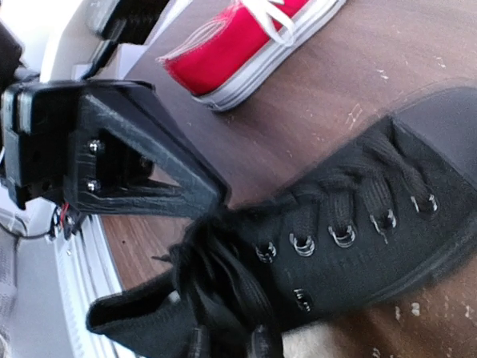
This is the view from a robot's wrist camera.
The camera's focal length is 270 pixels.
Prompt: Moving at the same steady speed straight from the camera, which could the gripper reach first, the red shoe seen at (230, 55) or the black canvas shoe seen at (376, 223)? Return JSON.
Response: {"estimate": "the black canvas shoe"}

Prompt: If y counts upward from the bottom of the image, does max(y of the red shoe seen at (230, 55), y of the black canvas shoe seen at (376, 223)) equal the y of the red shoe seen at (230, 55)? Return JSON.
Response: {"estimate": "yes"}

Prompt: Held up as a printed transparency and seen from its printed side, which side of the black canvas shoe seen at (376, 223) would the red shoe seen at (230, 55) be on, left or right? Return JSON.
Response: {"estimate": "left"}

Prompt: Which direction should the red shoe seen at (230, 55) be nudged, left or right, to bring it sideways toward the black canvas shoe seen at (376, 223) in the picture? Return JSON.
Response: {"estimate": "right"}

